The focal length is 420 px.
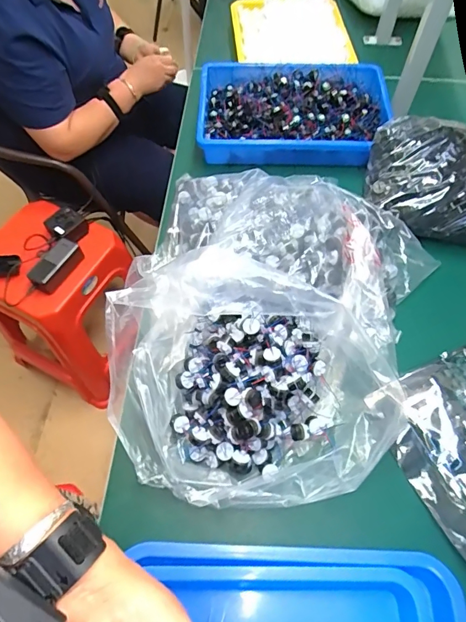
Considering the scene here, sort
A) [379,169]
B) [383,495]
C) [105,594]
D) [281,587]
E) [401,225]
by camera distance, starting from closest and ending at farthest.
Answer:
[105,594]
[281,587]
[383,495]
[401,225]
[379,169]

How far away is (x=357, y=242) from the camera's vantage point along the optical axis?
0.568 meters

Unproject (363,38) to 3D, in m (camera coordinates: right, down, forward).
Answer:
(0.333, -0.698, 1.063)

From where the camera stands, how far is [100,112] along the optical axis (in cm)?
101.9

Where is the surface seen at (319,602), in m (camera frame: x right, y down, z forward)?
(0.097, 0.325, 0.463)

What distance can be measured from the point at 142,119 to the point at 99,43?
267 millimetres

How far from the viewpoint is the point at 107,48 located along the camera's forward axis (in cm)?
108.7

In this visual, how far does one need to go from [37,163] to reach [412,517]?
1.094 m

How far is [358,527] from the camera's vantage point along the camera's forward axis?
52.9cm

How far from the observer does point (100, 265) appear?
102.4cm

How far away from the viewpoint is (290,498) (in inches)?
18.50

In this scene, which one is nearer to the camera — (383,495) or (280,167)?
(383,495)

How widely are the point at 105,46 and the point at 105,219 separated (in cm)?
44.1

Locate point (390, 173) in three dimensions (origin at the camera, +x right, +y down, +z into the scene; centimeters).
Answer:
(26.6, -23.2, 70.1)

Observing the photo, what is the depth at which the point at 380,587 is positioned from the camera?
0.457 metres

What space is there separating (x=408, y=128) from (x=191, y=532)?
0.716 meters

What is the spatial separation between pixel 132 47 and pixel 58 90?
373 millimetres

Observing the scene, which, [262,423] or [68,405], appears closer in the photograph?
[262,423]

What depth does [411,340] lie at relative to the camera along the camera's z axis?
79.3cm

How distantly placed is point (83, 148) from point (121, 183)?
20.6 cm

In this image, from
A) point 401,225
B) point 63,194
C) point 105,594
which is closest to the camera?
point 105,594

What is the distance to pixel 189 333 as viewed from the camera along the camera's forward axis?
1.858 feet

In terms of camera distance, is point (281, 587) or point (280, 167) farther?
point (280, 167)
